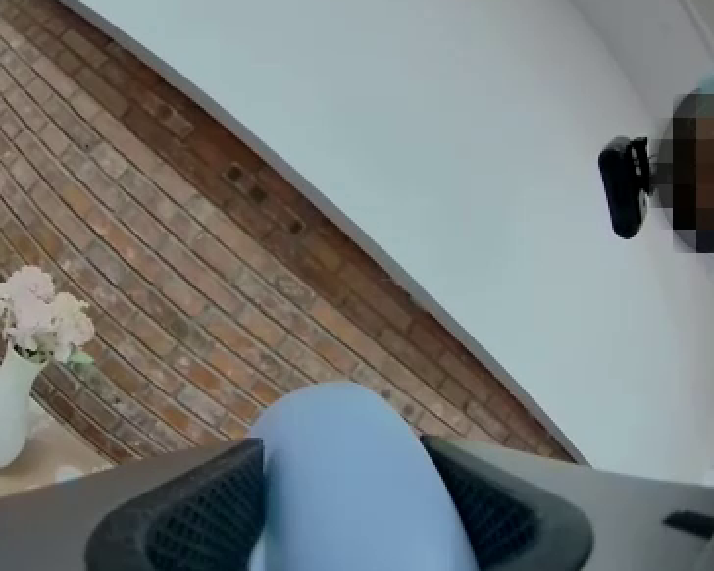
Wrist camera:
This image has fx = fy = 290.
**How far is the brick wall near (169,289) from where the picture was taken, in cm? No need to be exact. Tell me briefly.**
The brick wall near (169,289) lies at roughly 64 centimeters from the camera.

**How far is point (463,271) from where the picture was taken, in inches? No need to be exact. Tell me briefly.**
The range from the camera to point (463,271) is 27 inches.

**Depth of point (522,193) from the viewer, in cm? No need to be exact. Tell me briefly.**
The distance from the camera to point (522,193) is 71 centimeters.

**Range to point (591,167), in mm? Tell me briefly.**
Point (591,167) sits 752 millimeters from the camera.

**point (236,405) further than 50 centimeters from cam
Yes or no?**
Yes

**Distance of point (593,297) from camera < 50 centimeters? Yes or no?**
No

